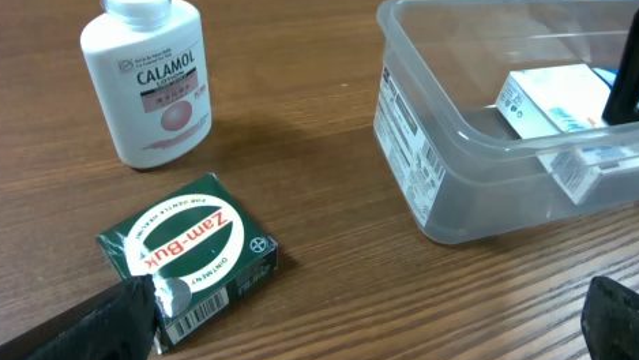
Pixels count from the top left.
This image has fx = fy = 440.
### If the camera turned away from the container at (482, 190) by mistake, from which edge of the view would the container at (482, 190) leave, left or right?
Right

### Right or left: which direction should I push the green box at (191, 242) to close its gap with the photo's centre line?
Right

